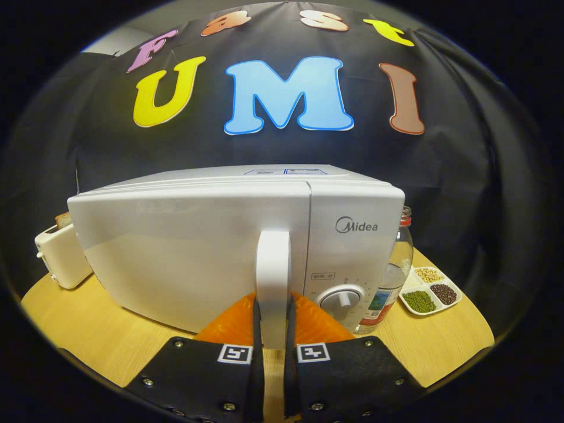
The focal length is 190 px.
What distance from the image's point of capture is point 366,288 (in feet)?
0.47

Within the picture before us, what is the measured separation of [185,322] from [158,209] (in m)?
0.17

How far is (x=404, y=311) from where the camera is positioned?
0.23m

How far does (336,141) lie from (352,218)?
0.40m

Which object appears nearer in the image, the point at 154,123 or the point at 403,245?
the point at 403,245

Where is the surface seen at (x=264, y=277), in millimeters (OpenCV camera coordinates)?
(-10, 44, 106)

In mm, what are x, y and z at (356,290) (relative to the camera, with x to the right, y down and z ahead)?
(63, 75, 140)

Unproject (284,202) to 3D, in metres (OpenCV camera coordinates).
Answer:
(0.002, -0.006, 0.116)

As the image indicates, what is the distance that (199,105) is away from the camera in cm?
45.5

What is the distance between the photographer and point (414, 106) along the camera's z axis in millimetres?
384

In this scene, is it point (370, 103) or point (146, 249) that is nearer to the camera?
point (146, 249)

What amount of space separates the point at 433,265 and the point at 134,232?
0.55 meters

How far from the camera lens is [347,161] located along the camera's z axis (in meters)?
0.46

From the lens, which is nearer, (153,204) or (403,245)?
(153,204)

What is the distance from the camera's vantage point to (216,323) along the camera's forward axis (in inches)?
3.53

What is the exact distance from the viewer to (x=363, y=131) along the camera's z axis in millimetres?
432

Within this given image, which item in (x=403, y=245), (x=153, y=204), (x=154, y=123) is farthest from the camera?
(x=154, y=123)

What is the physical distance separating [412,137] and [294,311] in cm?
57.5

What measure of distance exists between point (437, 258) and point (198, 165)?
2.755 ft

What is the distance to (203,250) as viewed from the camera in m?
0.13

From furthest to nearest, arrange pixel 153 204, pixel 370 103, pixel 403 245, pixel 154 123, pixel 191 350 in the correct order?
pixel 154 123 → pixel 370 103 → pixel 403 245 → pixel 153 204 → pixel 191 350

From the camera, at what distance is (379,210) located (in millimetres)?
115

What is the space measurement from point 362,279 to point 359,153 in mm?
417
